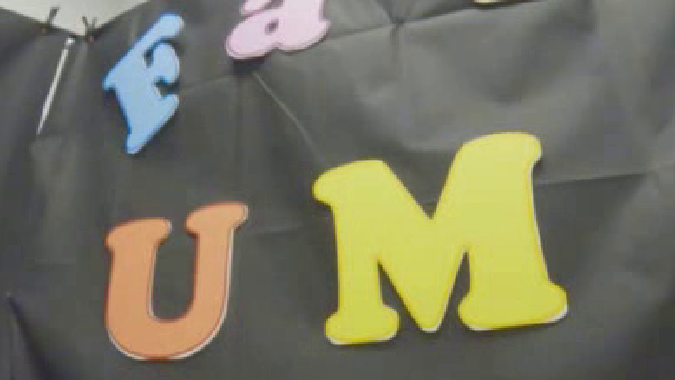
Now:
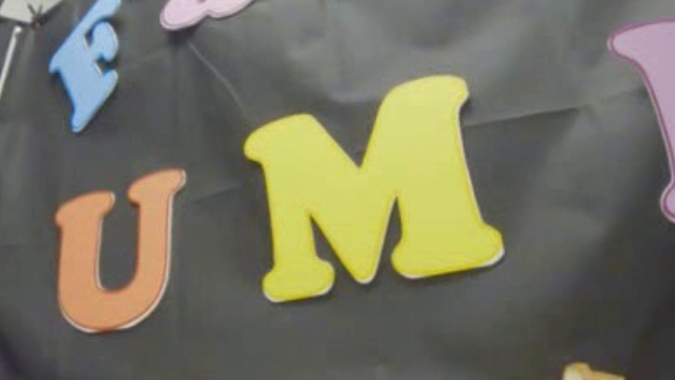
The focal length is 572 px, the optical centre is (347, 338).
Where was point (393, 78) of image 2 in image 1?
[466, 131]
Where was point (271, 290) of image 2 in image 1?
[334, 333]
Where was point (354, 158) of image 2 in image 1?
[426, 209]
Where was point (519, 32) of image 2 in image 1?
[591, 92]
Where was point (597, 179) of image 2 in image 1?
[659, 244]
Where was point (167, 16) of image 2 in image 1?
[233, 44]
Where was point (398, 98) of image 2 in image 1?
[472, 152]
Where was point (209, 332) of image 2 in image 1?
[265, 368]
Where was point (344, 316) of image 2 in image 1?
[405, 362]
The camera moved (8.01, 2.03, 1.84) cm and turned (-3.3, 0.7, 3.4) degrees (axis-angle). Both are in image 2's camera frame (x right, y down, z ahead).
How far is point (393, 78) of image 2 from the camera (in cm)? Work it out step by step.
In image 1: (466, 131)
Lens distortion: too large to triangulate
Depth by eye ≈ 76.5 cm
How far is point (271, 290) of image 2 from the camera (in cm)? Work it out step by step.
In image 1: (334, 333)
Lens distortion: small
Corrected for the turn = (334, 333) rotated by (3.3, -0.7, -3.4) degrees = (326, 301)
Disparity in x = 326 - 271 = 55 px
Pixels from centre = 326 - 347 = -21 px
Depth = (focal length * move right - pixels from centre * move ahead) / disparity = (572 * 8.01 - (-21) * 1.84) / 55 = (4581.72 - (-38.64)) / 55 = 4620.36 / 55 = 84.0 cm
